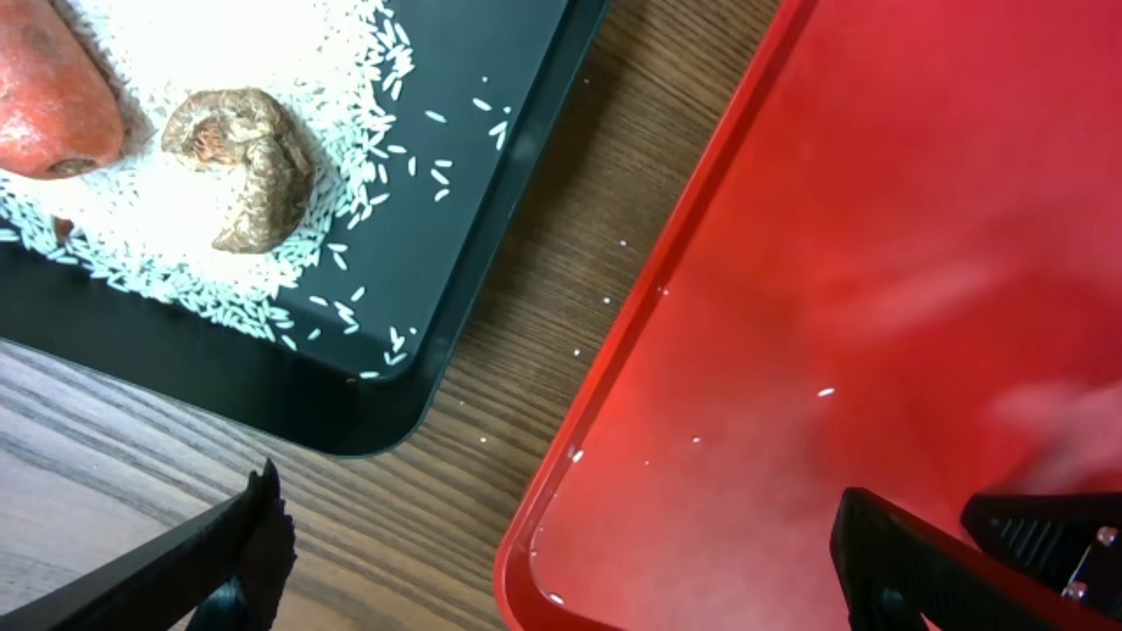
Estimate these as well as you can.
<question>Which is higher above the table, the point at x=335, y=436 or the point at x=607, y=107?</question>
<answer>It's the point at x=335, y=436.</answer>
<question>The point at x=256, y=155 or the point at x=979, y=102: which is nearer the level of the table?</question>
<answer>It's the point at x=979, y=102.</answer>
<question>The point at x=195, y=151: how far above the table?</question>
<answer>Its height is 1.7 cm.</answer>
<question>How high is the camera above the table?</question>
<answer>The camera is at 20.3 cm.</answer>
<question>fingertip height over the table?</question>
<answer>The tips are 12.3 cm up.</answer>
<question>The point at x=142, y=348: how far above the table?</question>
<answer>Its height is 2.1 cm.</answer>
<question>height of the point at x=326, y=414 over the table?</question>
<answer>It's 2.4 cm up.</answer>
